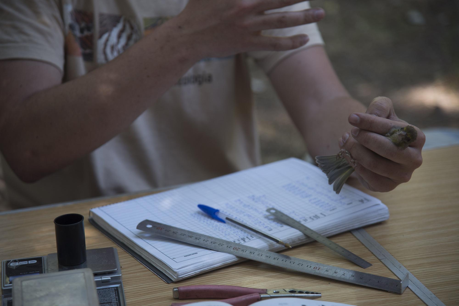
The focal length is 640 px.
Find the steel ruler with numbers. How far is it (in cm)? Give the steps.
Position in the image: (274, 258)
Opposite edges: (138, 225), (404, 288)
Size in the image = √((404 − 138)² + (288 − 225)²) = 273 px
Actual size ≈ 26.1 cm
Distance from the camera = focal length × actual size ÷ size in the image = 640 × 26.1 ÷ 273 = 61.2 cm
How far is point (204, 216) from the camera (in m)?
0.69
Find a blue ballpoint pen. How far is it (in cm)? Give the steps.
Position in the image: (244, 226)
Opposite edges: (197, 205), (290, 247)
Size in the image = √((290 − 197)² + (247 − 205)²) = 102 px
Actual size ≈ 10.8 cm
Distance from the camera = focal length × actual size ÷ size in the image = 640 × 10.8 ÷ 102 = 67.8 cm
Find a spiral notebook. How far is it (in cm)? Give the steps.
Position in the image: (241, 206)
Opposite edges: (105, 233), (383, 204)
Size in the image = √((383 − 105)² + (233 − 204)²) = 280 px
Actual size ≈ 30.5 cm
Distance from the camera = focal length × actual size ÷ size in the image = 640 × 30.5 ÷ 280 = 69.7 cm
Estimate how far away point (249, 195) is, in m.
0.73
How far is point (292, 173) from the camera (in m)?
0.79
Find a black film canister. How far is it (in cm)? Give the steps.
Position in the image: (70, 239)
Opposite edges: (68, 213), (72, 265)
Size in the image = √((72 − 68)² + (265 − 213)²) = 52 px
Actual size ≈ 4.8 cm
Distance from the camera = focal length × actual size ÷ size in the image = 640 × 4.8 ÷ 52 = 59.1 cm
